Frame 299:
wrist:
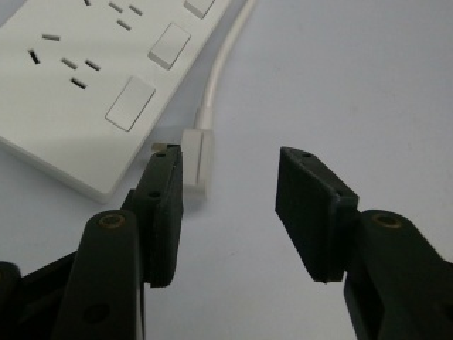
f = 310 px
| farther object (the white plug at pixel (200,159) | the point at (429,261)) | The white plug at pixel (200,159). |
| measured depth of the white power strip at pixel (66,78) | 0.147 m. |
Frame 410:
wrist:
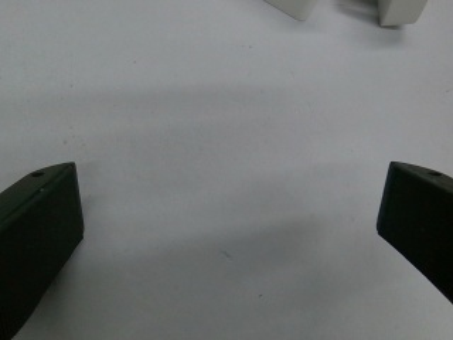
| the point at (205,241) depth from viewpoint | 0.104 m. |
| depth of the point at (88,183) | 0.100 m. |
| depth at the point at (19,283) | 0.059 m. |
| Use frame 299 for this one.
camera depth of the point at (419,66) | 0.319 m. |
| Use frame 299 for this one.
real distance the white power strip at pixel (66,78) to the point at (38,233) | 0.079 m. |
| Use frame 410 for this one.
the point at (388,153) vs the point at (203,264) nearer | The point at (203,264). |
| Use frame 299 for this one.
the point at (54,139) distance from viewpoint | 0.139 m. |
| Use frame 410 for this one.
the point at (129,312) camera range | 0.091 m. |
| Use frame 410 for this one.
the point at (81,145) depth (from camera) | 0.103 m. |
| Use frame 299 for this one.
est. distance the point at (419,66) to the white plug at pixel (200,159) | 0.282 m. |
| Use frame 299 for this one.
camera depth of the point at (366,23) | 0.295 m. |
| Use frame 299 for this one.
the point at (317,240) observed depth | 0.085 m. |
